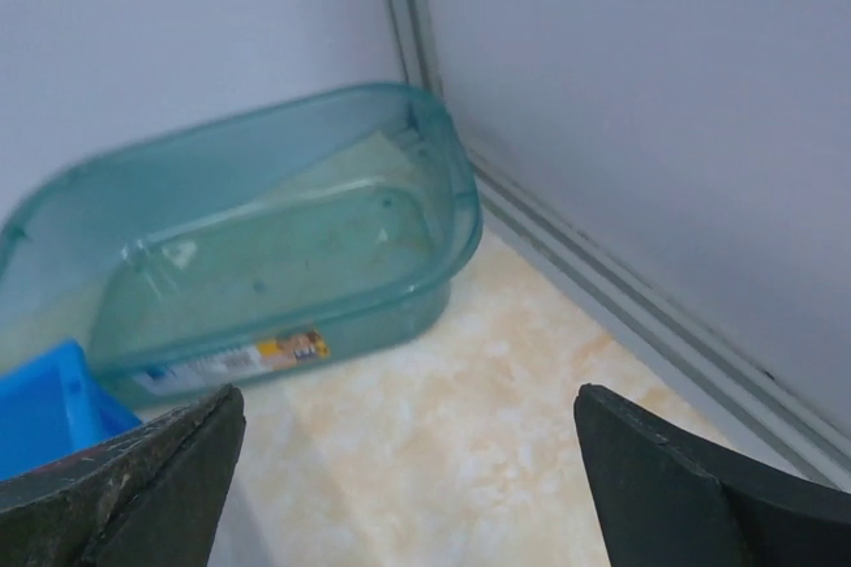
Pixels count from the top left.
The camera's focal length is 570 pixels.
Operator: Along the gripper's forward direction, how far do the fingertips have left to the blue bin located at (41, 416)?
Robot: 8.1 centimetres.
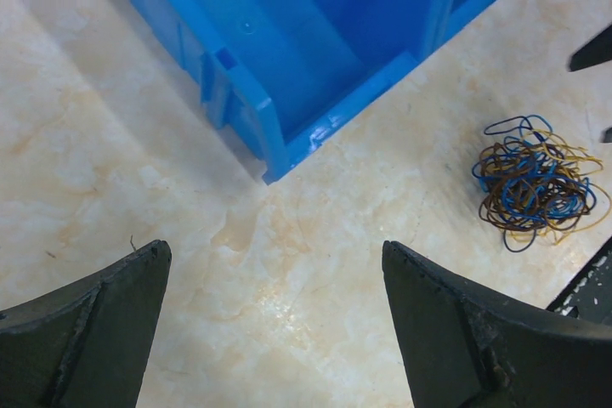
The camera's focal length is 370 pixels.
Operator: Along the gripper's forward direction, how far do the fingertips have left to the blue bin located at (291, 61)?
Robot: 20.8 centimetres.
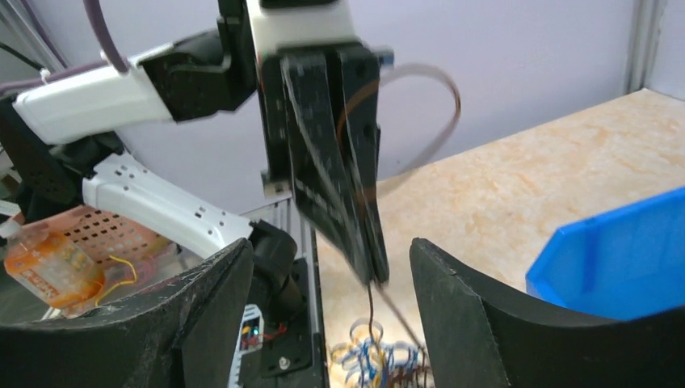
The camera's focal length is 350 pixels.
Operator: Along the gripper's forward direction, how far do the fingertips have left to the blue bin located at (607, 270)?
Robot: 10.2 centimetres.
